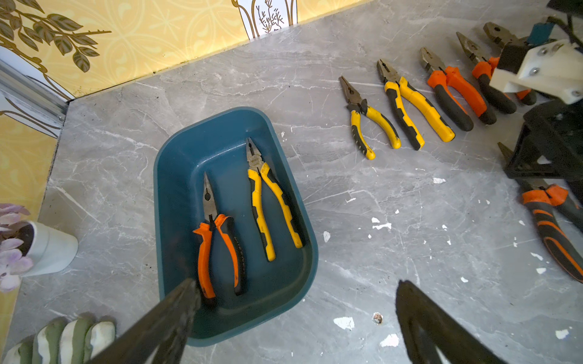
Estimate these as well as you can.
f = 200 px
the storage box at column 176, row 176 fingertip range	26.5 cm.
